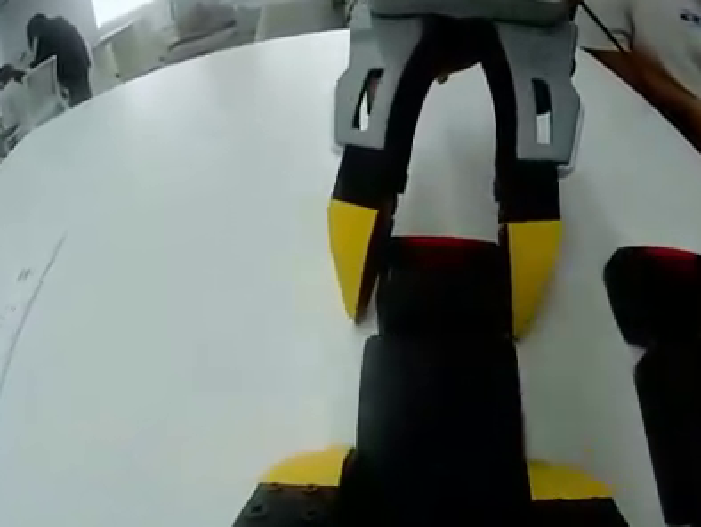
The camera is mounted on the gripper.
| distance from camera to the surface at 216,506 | 11 centimetres |
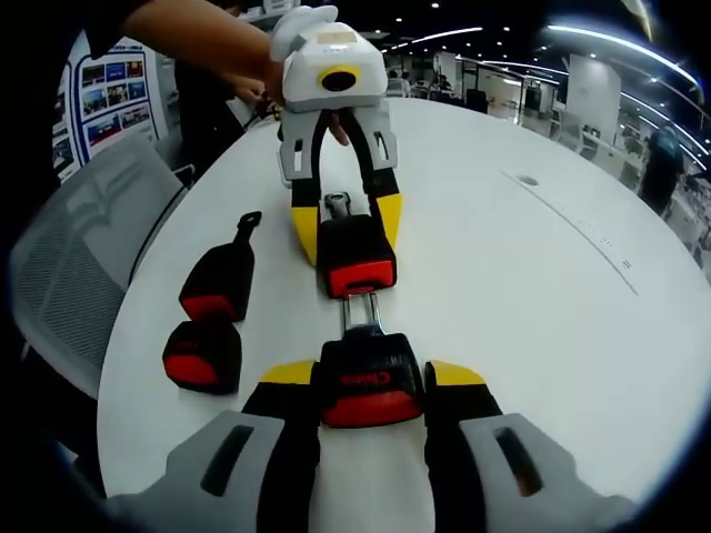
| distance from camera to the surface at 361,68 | 12 centimetres |
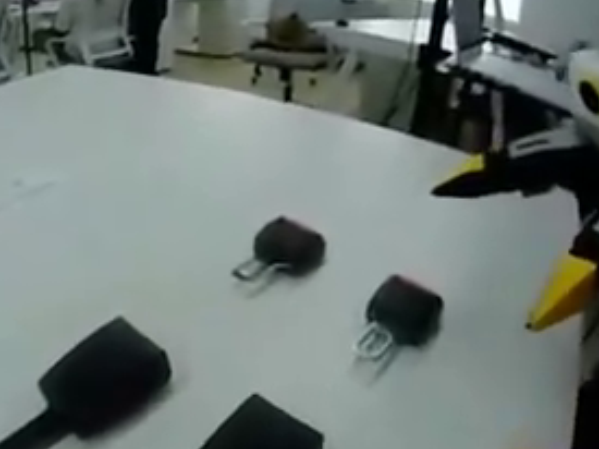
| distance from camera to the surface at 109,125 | 68 centimetres |
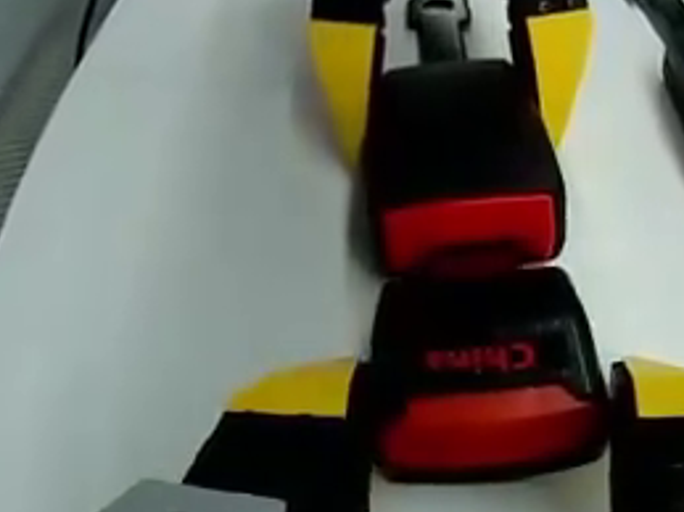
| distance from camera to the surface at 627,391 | 9 centimetres |
